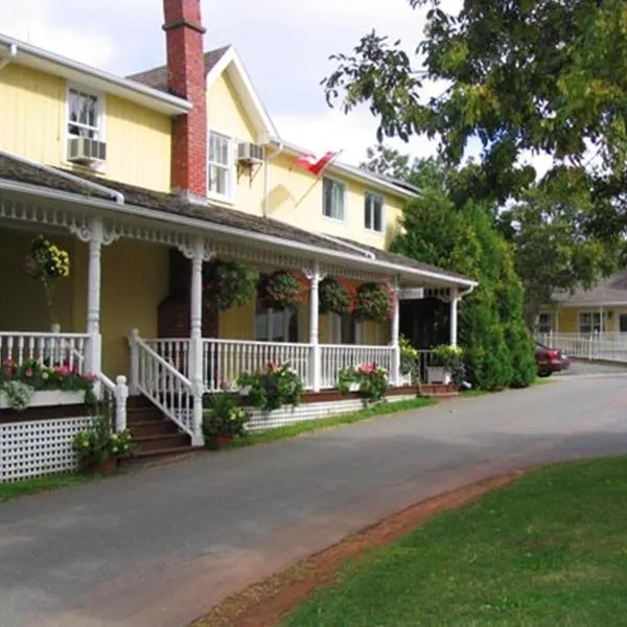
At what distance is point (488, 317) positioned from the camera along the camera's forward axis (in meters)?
23.7

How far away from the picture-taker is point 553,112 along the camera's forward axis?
7.58 m

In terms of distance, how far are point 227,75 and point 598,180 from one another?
465 inches

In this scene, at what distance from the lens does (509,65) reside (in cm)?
835

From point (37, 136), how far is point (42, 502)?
7521 millimetres

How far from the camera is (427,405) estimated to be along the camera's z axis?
19953mm

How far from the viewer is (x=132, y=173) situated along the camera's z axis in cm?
1661

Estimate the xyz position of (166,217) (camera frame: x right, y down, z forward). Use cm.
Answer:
(-220, -143, 1284)

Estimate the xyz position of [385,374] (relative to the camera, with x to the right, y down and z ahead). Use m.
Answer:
(1.61, 1.37, 19.30)

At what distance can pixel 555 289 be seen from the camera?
138ft

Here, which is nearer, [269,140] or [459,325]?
[269,140]

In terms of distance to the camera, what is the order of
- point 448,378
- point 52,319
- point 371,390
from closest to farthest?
point 52,319, point 371,390, point 448,378

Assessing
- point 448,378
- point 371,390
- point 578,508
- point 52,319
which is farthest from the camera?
point 448,378

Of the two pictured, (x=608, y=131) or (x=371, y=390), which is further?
(x=371, y=390)

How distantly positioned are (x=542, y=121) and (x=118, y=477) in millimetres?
7067

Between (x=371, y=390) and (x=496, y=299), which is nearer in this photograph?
(x=371, y=390)

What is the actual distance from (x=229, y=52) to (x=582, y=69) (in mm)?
14054

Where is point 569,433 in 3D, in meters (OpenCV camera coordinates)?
(4.60, 2.15, 15.45)

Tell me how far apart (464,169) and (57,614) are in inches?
233

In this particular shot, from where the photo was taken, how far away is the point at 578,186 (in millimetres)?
8914

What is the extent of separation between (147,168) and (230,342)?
4235mm

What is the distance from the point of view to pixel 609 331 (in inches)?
1737

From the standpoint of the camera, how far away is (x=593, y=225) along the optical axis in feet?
33.4
